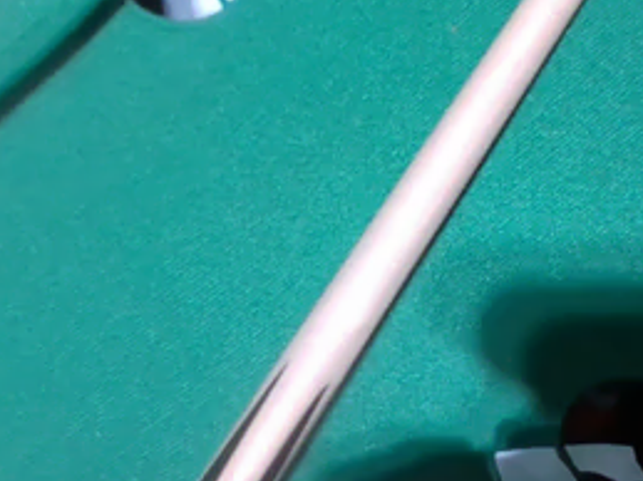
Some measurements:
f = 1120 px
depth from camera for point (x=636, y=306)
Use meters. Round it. 0.29 meters.
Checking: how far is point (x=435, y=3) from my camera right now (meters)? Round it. 0.29 meters.
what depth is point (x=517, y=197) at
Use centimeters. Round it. 29 centimeters.
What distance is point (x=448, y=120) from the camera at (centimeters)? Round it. 28 centimeters.
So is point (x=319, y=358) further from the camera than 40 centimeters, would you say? No.
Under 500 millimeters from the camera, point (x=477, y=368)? Yes.
